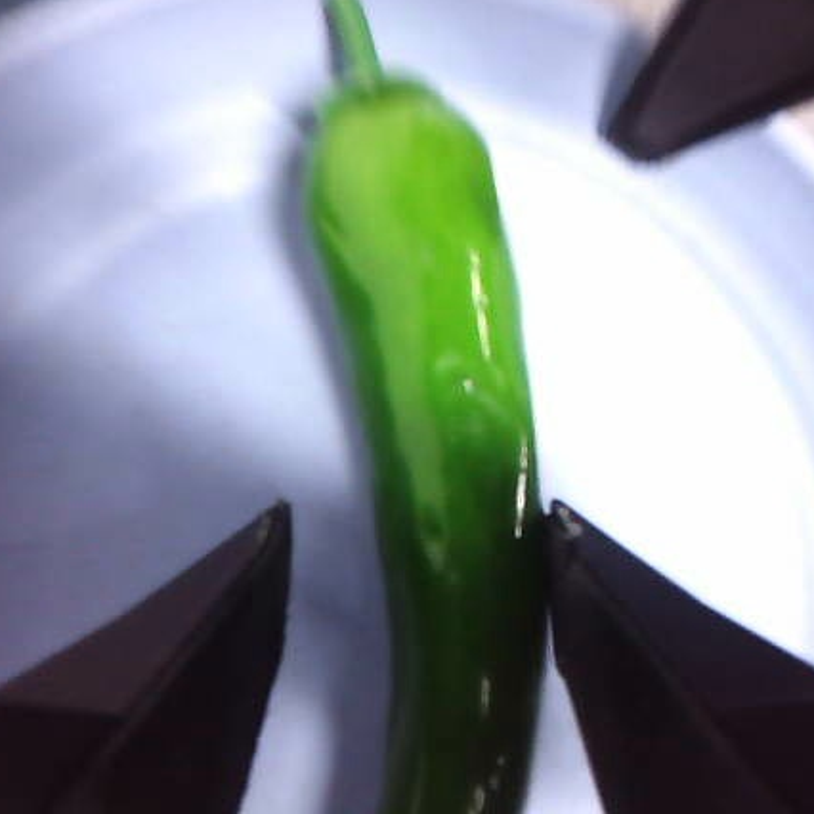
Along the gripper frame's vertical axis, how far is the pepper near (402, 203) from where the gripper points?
Move 0.045 m up.
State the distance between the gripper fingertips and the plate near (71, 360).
Approximately 0.090 m.
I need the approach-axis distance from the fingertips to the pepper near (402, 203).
I'd say 0.036 m.
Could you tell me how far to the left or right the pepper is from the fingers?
I'd say 0.004 m left.
